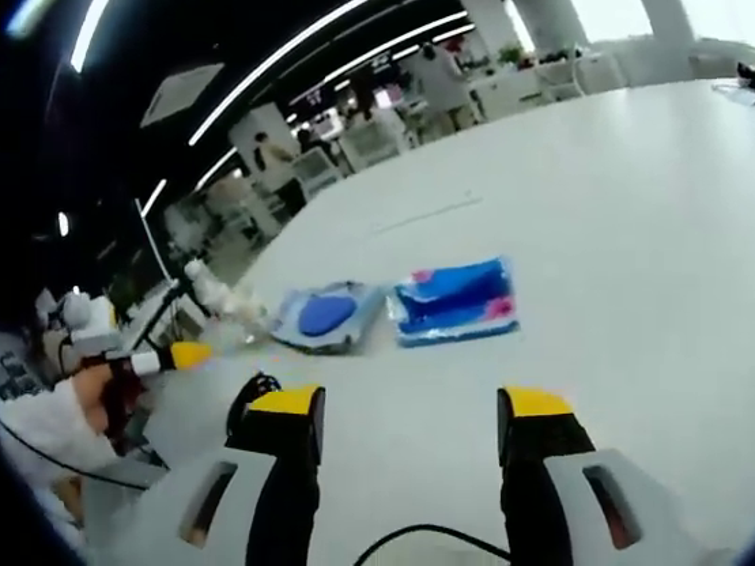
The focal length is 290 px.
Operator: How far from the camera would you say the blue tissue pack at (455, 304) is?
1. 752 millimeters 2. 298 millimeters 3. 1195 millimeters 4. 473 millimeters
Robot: 2
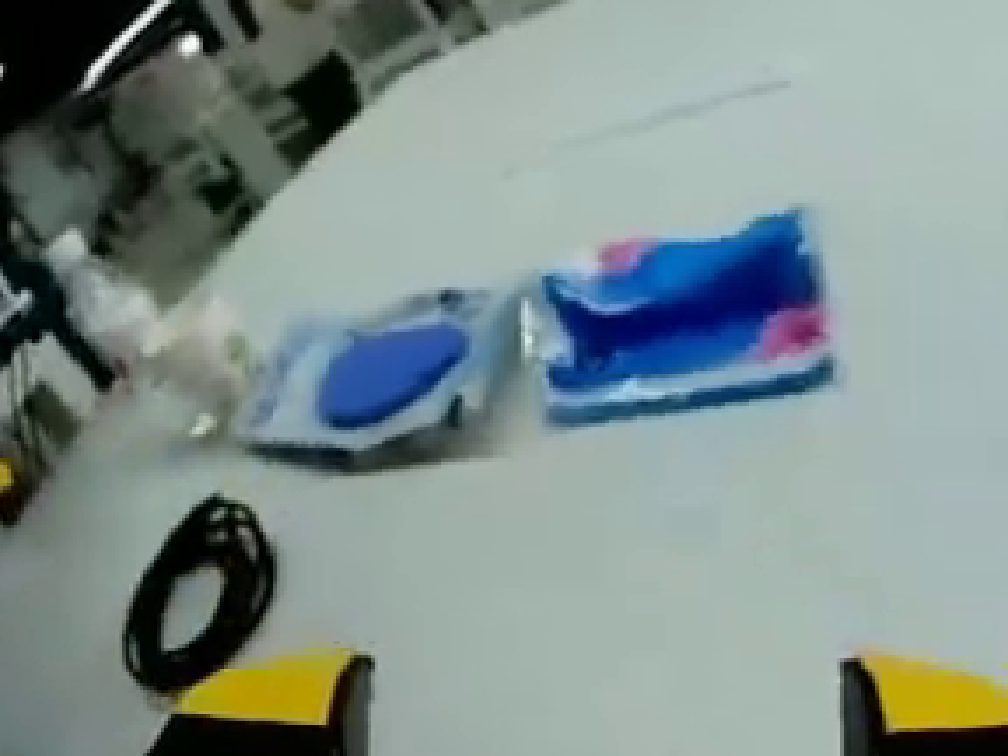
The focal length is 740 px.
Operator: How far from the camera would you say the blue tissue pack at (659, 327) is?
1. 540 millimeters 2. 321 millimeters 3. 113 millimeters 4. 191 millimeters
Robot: 2
